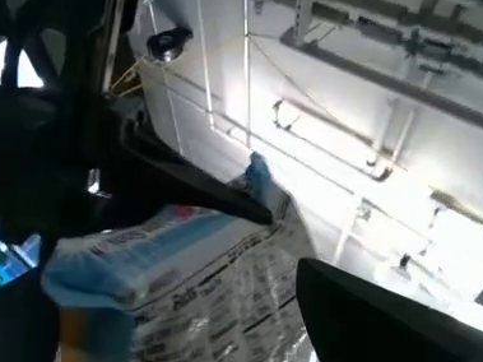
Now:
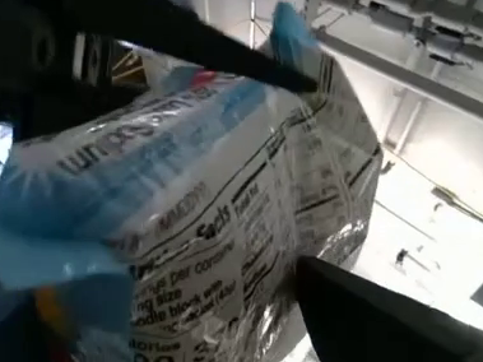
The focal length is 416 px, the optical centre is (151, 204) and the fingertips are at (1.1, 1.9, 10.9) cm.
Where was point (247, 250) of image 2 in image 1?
[212, 323]
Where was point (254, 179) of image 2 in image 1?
[217, 274]
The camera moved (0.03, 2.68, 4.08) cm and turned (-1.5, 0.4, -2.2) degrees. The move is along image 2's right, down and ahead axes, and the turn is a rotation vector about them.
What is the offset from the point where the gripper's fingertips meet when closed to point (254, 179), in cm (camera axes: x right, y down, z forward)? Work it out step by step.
Same point in image 1: (217, 274)
Lens distortion: small
Corrected for the turn = (217, 274) rotated by (1.5, -0.4, 2.2) degrees = (211, 265)
Shift in y = 265 - 179 = 86 px
Pixels from centre = 265 - 204 = 61 px
Depth = (focal length * move down - pixels from centre * move ahead) / shift = (416 * 2.68 - 61 * 4.08) / 86 = (1114.88 - 248.88) / 86 = 866 / 86 = 10.1 cm
Right of the camera = (x - centre x) * depth / focal length = (254 - 151) * 10.1 / 416 = 2.5 cm
Down from the camera = (y - centre y) * depth / focal length = (179 - 204) * 10.1 / 416 = -0.6 cm
Offset = (right, down, depth) - fingertips = (2.5, -0.6, 10.1) - (1.1, 1.9, 10.9) = (1.4, -2.5, -0.8) cm
Between the fingers? no
